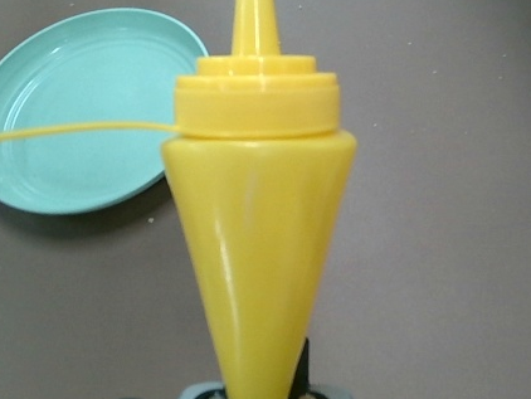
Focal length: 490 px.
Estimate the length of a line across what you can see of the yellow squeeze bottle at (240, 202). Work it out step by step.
Real span ≈ 3.4 cm
Edge pixels: (170, 184), (332, 226)
Apparent span = √((332 − 170)² + (226 − 184)²) = 167 px
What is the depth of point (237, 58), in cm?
9.4
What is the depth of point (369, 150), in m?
0.37
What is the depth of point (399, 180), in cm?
35.2
